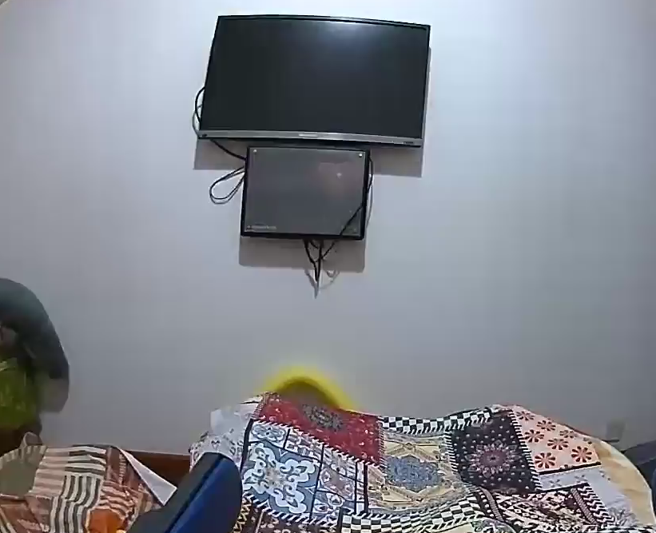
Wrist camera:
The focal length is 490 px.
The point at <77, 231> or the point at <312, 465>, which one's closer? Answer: the point at <312, 465>
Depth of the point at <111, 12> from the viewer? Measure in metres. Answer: roughly 1.61 meters
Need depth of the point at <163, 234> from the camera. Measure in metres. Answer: roughly 1.63 meters
